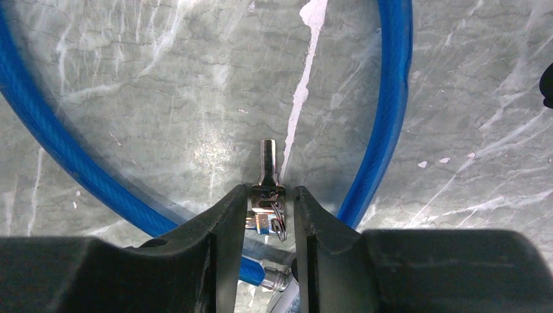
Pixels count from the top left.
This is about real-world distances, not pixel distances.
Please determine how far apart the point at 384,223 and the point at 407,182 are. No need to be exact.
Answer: 28 mm
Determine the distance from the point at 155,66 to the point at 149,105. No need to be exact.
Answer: 19 mm
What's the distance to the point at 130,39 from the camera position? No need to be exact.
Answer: 122 mm
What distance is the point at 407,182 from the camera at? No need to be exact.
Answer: 149 mm
